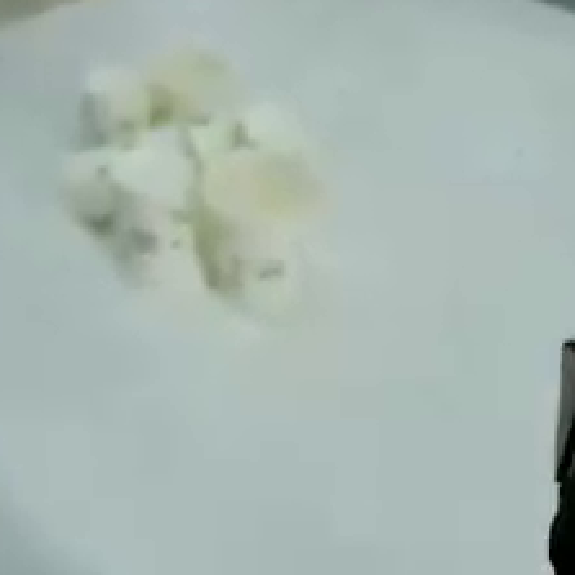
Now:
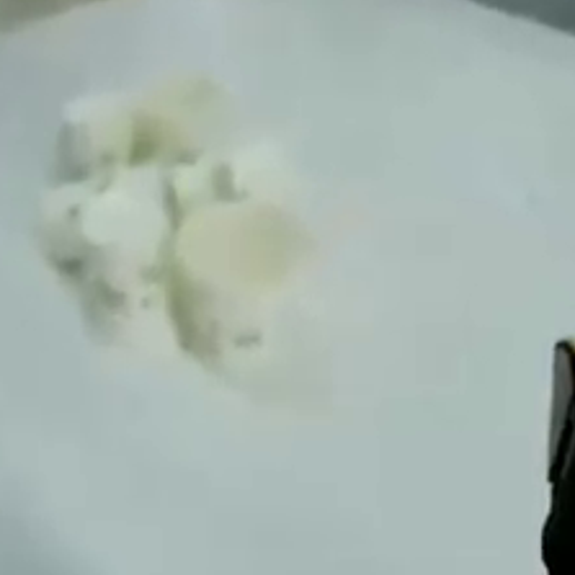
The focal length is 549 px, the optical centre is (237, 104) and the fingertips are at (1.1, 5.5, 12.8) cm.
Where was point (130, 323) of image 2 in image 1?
[160, 263]
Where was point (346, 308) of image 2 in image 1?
[355, 251]
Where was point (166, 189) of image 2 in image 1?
[186, 145]
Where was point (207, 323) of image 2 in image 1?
[230, 262]
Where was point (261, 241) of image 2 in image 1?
[278, 183]
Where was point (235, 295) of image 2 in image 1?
[258, 228]
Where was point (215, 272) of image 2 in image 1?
[238, 209]
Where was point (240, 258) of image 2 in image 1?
[261, 195]
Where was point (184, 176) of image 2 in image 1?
[200, 135]
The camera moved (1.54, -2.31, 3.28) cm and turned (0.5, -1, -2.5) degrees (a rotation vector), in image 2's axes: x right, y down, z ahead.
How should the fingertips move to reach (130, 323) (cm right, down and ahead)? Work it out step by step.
Match in image 1: (160, 263)
Lens distortion: too large to triangulate
Depth by eye: about 29.4 cm
Right of the camera: about -6.2 cm
Down from the camera: about 12.7 cm
From the fingertips = (right, down, depth) - fingertips = (-6.2, 12.7, 29.4) - (1.1, 5.5, 12.8) = (-7.3, 7.2, 16.6) cm
Between the fingers? no
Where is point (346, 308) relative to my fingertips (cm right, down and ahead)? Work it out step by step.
Match in image 1: (355, 251)
Lens distortion: too large to triangulate
Depth by eye: about 34.4 cm
Right of the camera: about 7.3 cm
Down from the camera: about 13.7 cm
From the fingertips = (right, down, depth) - fingertips = (7.3, 13.7, 34.4) - (1.1, 5.5, 12.8) = (6.2, 8.2, 21.6) cm
Between the fingers? no
